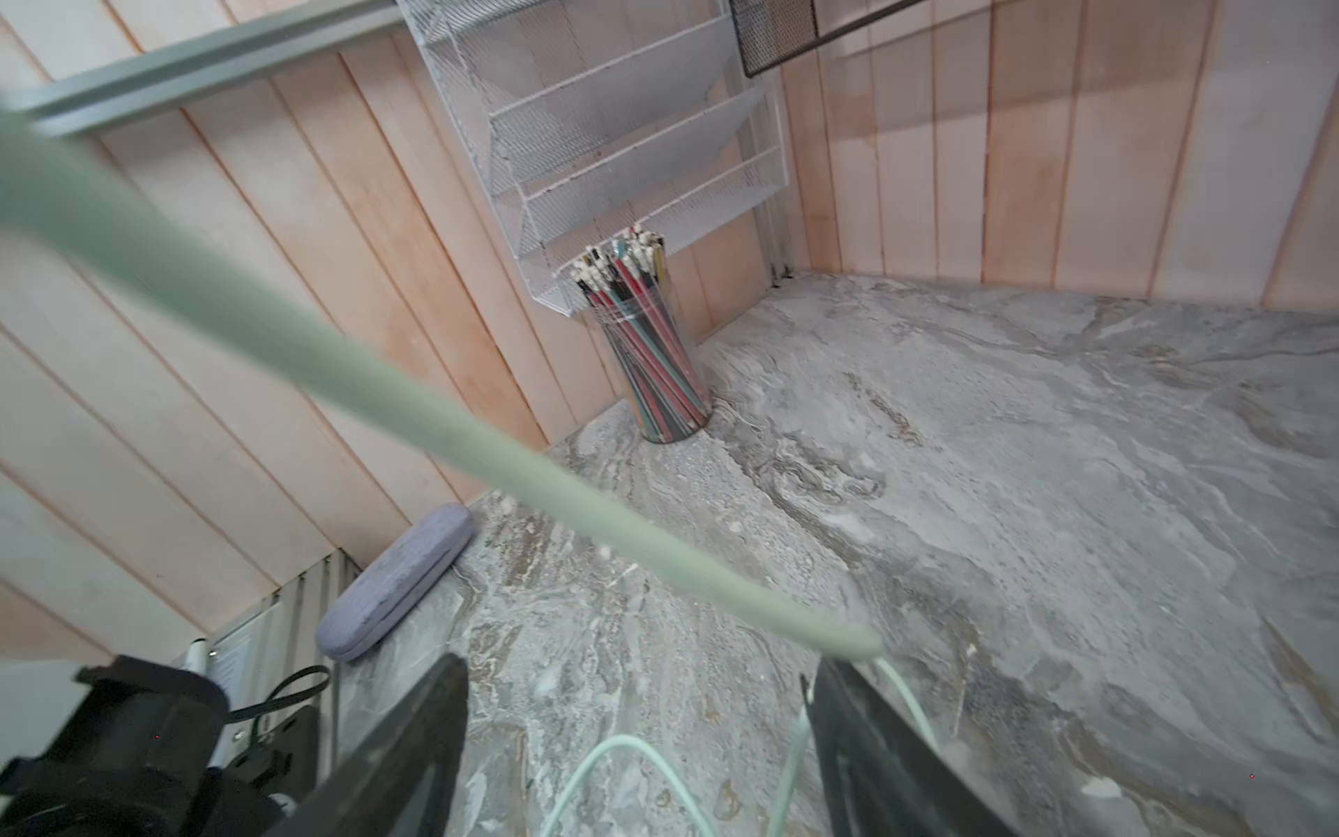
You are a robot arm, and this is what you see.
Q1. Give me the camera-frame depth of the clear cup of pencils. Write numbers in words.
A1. forty-one centimetres

